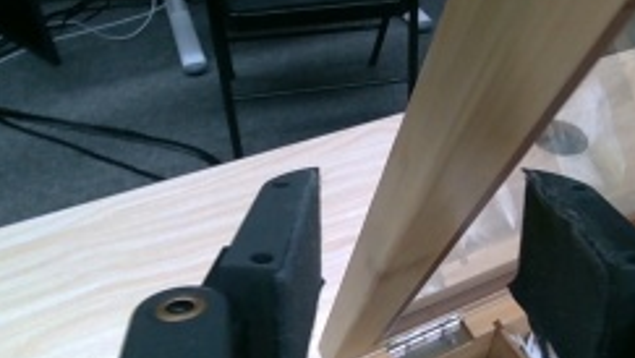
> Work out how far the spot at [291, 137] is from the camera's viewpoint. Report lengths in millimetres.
1497
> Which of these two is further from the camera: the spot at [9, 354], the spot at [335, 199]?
spot at [335, 199]
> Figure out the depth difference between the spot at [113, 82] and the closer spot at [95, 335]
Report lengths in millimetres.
1360
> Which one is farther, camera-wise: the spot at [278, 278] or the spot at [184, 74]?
spot at [184, 74]
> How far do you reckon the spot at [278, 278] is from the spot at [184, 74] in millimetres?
1726
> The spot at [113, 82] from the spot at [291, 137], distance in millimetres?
586
